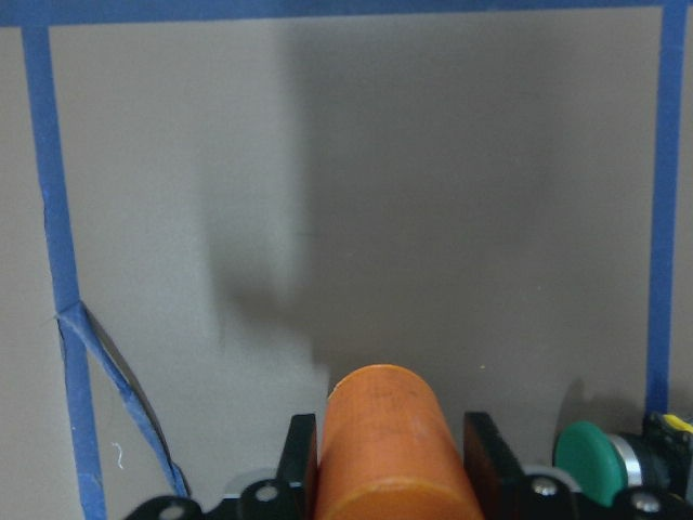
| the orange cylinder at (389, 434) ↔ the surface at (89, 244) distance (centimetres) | 13 |
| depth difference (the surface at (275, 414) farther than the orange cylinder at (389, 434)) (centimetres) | 6 |
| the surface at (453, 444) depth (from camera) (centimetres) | 16 |
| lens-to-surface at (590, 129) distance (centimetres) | 20 |
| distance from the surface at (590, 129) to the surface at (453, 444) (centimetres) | 13 |
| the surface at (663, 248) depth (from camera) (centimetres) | 20 |
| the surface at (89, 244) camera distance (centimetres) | 19 |
